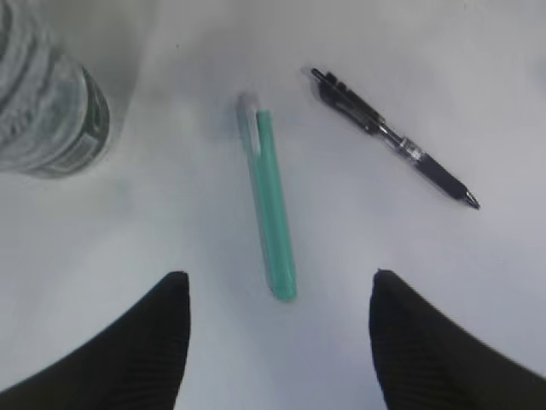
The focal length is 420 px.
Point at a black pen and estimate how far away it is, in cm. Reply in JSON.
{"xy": [388, 141], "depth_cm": 28.0}
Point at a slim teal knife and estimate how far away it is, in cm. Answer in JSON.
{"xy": [271, 206], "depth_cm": 25.6}
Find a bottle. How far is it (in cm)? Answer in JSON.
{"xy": [47, 112], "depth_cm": 13.5}
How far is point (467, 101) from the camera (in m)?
0.296
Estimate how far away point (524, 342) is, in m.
0.302
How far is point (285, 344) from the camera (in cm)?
26.4
